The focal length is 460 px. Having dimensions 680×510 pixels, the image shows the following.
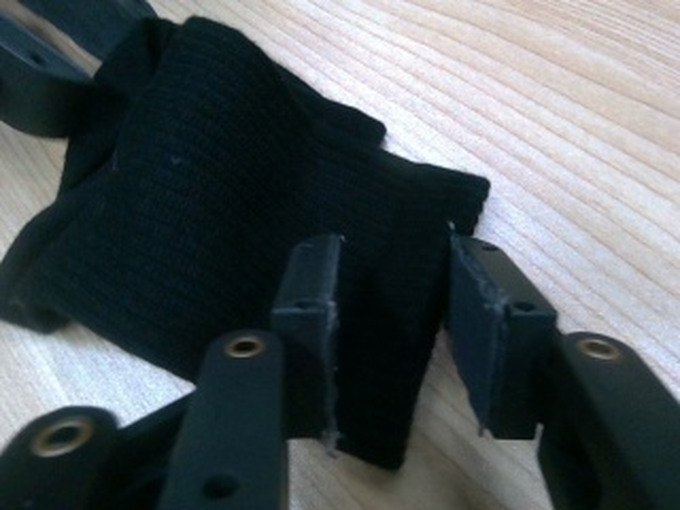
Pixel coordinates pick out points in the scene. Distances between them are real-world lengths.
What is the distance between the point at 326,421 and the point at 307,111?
0.238 feet

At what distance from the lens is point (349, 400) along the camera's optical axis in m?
0.086

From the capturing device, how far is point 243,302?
3.70 inches

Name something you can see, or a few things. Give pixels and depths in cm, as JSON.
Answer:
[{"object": "sock", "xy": [194, 181], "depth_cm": 10.3}]

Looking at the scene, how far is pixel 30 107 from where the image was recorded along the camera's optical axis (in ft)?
0.374

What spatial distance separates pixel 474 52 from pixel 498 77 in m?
0.013

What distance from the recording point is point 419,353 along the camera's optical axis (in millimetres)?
87

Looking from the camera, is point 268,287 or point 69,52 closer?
point 268,287

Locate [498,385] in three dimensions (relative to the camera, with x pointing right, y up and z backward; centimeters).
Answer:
(2.5, -2.0, -7.1)

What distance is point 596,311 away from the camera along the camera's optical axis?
0.108 meters

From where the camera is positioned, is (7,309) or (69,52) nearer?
(7,309)

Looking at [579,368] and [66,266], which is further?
[66,266]

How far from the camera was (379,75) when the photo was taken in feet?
0.477

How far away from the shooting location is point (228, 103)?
0.108m

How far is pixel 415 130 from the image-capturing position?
0.444 feet

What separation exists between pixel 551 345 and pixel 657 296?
6.0cm

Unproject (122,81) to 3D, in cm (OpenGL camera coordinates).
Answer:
(-5.8, 4.6, -12.3)
